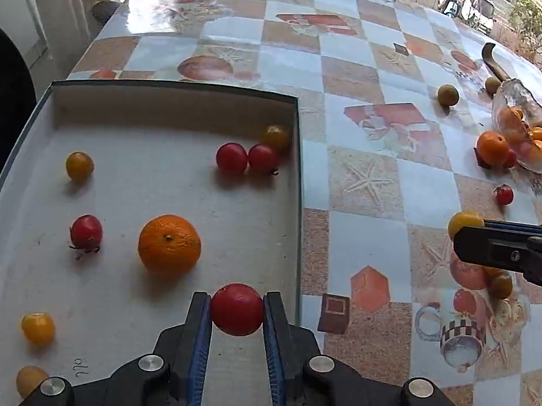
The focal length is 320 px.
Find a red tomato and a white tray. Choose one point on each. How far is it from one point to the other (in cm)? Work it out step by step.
Red tomato: pixel (237, 310), depth ≈ 11.2 cm
White tray: pixel (129, 112), depth ≈ 25.4 cm
Difference in the image plane ≈ 15.3 cm
Depth difference = 25.4 - 11.2 = 14.2 cm
Straight-line distance = √(difference in the image plane² + depth difference²) = √(15.3² + 14.2²) = 20.9 cm
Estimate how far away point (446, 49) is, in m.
0.36
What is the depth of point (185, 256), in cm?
17.9
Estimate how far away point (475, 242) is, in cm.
12.9
